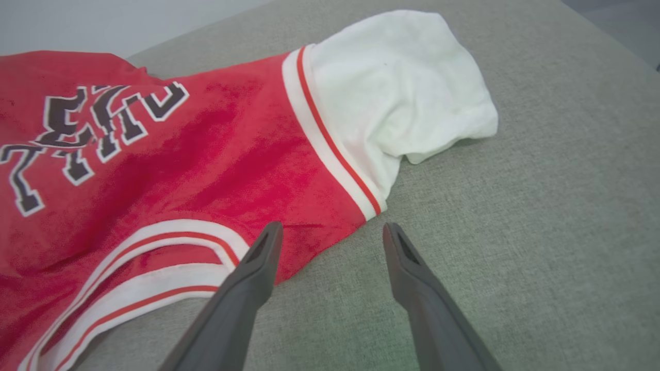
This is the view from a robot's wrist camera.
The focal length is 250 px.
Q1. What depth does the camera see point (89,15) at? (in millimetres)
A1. 432 mm

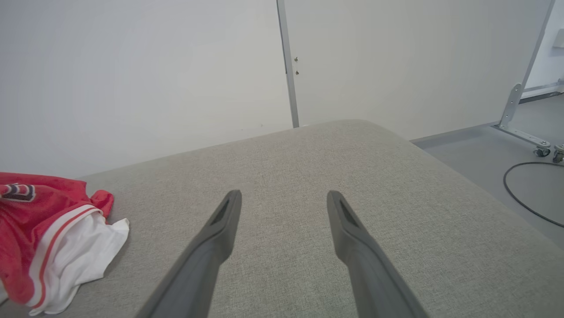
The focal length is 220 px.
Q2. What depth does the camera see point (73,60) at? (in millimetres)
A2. 507 mm

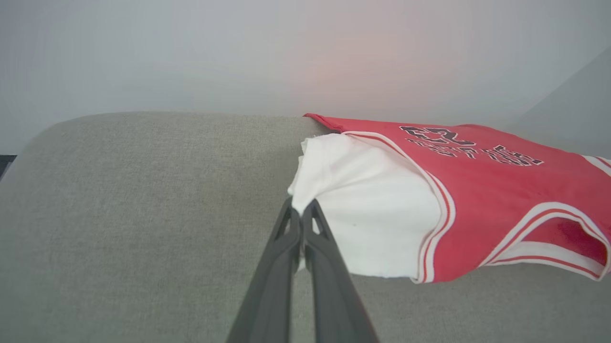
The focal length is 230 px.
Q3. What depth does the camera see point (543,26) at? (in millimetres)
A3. 349 mm

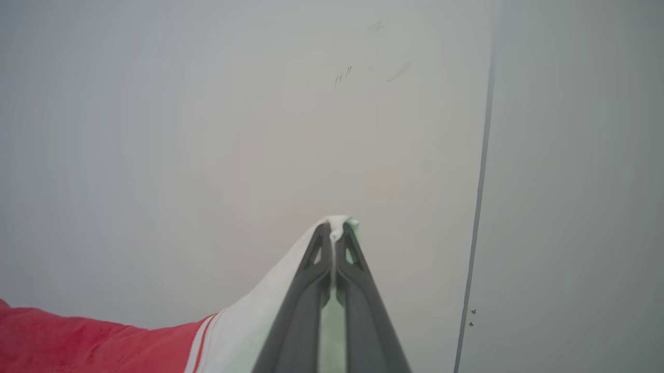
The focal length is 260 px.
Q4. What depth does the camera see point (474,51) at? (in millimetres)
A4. 424 mm

